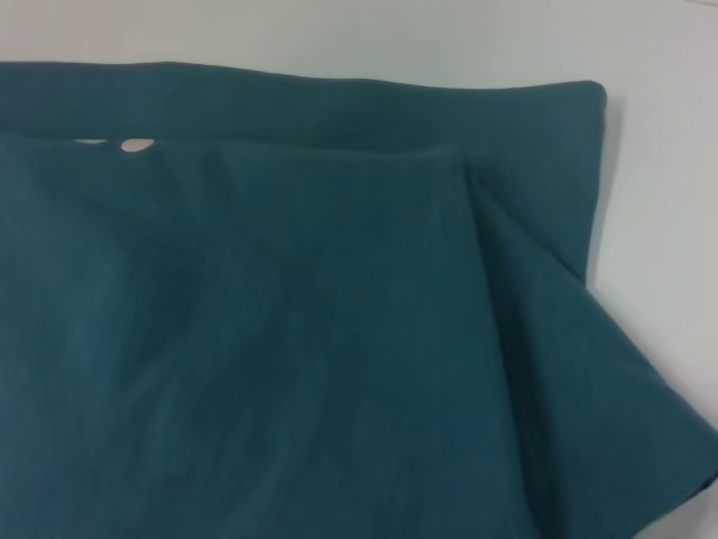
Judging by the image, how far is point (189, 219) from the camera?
12.60 inches

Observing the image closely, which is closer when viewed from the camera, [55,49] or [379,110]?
[379,110]

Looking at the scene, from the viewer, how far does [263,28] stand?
37.5cm

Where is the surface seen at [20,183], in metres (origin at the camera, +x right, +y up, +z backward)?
(-0.173, 0.044, -0.345)

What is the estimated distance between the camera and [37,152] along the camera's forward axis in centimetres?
35.6

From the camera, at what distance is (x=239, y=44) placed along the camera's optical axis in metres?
0.373

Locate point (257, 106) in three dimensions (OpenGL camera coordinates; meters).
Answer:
(-0.056, 0.086, -0.352)

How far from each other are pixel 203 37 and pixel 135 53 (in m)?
0.040

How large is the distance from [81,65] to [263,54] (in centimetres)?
10.6

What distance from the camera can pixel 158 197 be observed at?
0.329m

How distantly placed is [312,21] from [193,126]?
8.6 centimetres

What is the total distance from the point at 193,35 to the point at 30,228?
139 mm

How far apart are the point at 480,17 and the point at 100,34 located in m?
0.216

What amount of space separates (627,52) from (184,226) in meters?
0.225

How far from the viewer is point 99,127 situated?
36.7 cm

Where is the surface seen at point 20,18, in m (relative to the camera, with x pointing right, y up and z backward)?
(-0.207, 0.152, -0.411)

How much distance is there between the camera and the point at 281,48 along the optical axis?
366mm

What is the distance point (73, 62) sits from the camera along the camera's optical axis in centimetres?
38.8

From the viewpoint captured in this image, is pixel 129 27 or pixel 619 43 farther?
pixel 129 27

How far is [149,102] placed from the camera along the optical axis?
36.6 centimetres
